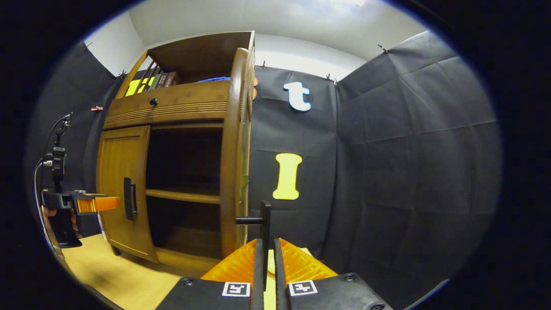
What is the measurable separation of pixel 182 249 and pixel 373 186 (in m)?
0.994

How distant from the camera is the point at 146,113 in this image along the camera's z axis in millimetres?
368

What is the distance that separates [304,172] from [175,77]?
1016 mm

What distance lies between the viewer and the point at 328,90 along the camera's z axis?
1.144m

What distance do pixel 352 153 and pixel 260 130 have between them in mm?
597

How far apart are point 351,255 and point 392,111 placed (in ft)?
3.032

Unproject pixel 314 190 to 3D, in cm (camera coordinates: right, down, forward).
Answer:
(25.6, 25.7, 100.7)

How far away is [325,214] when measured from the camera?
1000 millimetres

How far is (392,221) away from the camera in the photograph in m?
0.541

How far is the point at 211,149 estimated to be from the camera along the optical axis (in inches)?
27.98

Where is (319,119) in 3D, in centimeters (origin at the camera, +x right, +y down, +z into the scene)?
(30.8, -28.1, 107.9)

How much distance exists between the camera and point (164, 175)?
2.136 feet

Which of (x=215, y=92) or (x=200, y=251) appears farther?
(x=200, y=251)

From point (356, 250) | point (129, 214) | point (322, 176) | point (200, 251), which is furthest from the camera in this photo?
point (322, 176)

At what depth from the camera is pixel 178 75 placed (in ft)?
2.291

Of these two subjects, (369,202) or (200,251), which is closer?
(200,251)

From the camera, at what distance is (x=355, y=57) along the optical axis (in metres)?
1.419

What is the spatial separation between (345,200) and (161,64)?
4.782 feet

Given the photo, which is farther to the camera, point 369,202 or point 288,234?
point 288,234

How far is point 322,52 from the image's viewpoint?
1.335 m

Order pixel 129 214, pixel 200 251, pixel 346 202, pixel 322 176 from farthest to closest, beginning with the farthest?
pixel 322 176, pixel 346 202, pixel 200 251, pixel 129 214

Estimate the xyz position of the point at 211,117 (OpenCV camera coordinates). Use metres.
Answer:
(-0.165, -0.112, 0.385)

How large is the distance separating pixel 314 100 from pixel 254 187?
804 mm
